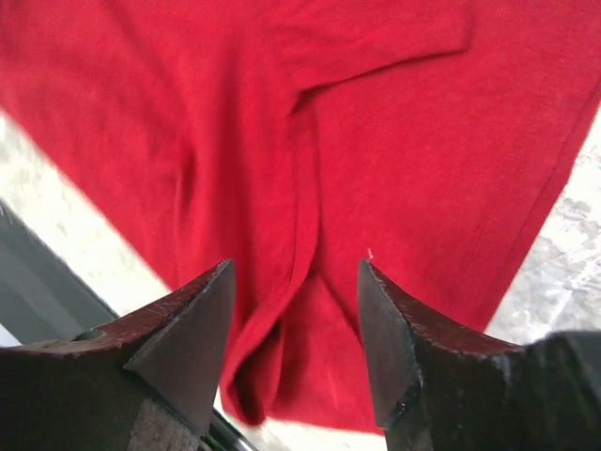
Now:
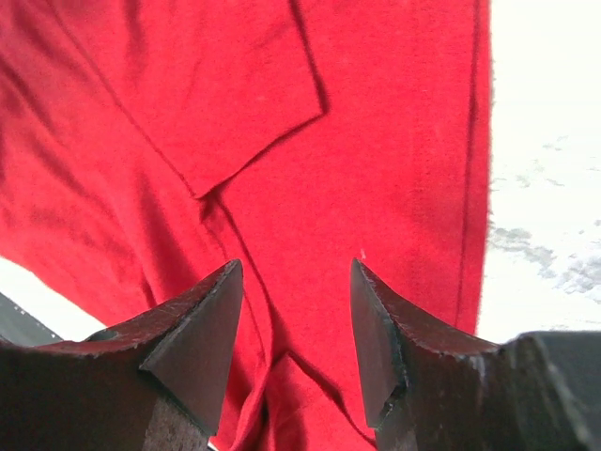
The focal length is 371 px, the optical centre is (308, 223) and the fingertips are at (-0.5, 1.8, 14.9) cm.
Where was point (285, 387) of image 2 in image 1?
[304, 307]
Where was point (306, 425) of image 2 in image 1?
[314, 347]
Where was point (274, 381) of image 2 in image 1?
[296, 298]
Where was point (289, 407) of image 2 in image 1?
[303, 327]
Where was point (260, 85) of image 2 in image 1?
[412, 4]
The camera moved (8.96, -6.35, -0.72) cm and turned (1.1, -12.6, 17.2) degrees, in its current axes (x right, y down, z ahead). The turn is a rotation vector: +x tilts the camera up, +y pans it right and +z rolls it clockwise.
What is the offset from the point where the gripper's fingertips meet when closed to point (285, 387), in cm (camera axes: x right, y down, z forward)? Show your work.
Match in image 1: (304, 307)
Lens distortion: small
With the camera's turn undone = (304, 307) rotated by (-1.1, 12.6, -17.2) degrees = (413, 302)
Shift in x = 413 - 285 = 128 px
Pixels from centre = 413 - 308 = 105 px
Depth = (focal length * move right - pixels from centre * move ahead) / shift = (371 * 8.96 - 105 * (-0.72)) / 128 = (3324.16 - (-75.6)) / 128 = 3399.76 / 128 = 26.6 cm
Right of the camera ≈ -1.7 cm
Down from the camera ≈ 11.9 cm
Offset = (right, down, depth) - fingertips = (-1.7, 11.9, 26.6) - (-0.5, 1.8, 14.9) = (-1.2, 10.1, 11.7) cm
Between the fingers? no
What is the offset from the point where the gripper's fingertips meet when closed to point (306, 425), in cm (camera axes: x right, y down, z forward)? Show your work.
Match in image 1: (314, 347)
Lens distortion: small
With the camera's turn undone = (314, 347) rotated by (-1.1, 12.6, -17.2) degrees = (436, 340)
Shift in x = 436 - 306 = 130 px
Pixels from centre = 436 - 308 = 128 px
Depth = (focal length * move right - pixels from centre * move ahead) / shift = (371 * 8.96 - 128 * (-0.72)) / 130 = (3324.16 - (-92.16)) / 130 = 3416.32 / 130 = 26.3 cm
Right of the camera = (x - centre x) * depth / focal length = (306 - 308) * 26.3 / 371 = -0.1 cm
Down from the camera = (y - centre y) * depth / focal length = (425 - 223) * 26.3 / 371 = 14.3 cm
Offset = (right, down, depth) - fingertips = (-0.1, 14.3, 26.3) - (-0.5, 1.8, 14.9) = (0.4, 12.5, 11.4) cm
Between the fingers? no
